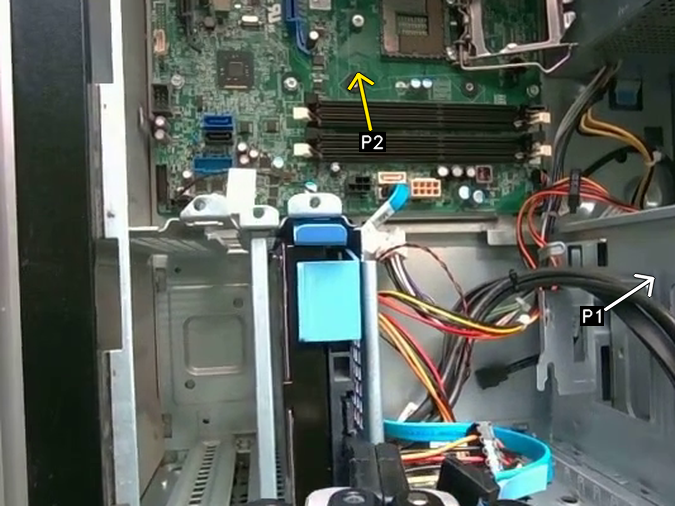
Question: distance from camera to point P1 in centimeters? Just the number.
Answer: 23.6

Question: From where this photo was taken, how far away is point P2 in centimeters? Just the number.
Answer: 30.8

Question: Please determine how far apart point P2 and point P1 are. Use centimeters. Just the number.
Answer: 19.8

